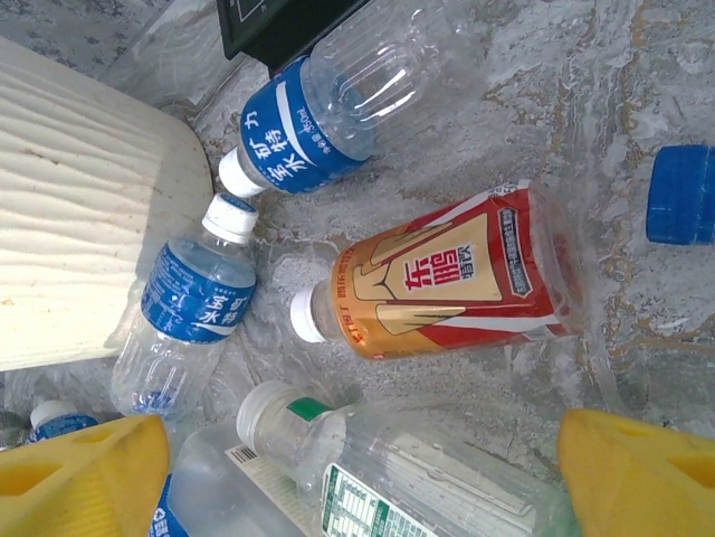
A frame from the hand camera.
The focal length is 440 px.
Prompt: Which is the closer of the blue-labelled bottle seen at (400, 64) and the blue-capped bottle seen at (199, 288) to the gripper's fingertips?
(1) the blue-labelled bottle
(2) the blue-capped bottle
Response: (1) the blue-labelled bottle

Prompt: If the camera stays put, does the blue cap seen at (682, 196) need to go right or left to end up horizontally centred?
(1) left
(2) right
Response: (1) left

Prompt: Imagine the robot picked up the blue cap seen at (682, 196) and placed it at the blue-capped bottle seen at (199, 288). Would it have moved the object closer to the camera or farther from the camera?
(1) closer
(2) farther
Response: (2) farther

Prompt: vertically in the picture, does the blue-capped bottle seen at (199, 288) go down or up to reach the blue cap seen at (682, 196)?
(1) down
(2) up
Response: (2) up

